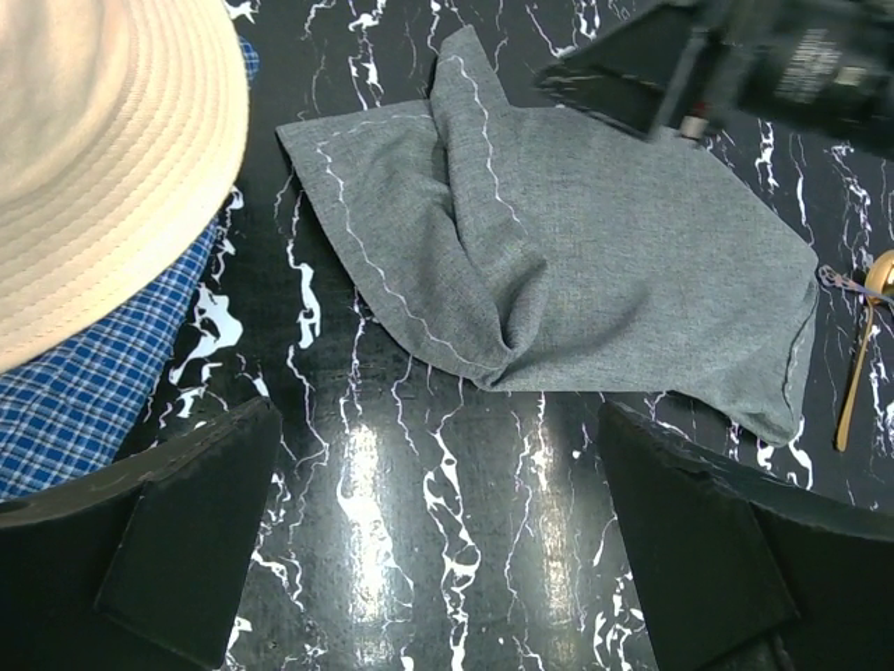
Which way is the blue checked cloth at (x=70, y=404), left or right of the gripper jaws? left
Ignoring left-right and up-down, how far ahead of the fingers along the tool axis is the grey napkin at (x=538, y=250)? about 21.1 cm
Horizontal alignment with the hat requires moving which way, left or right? left
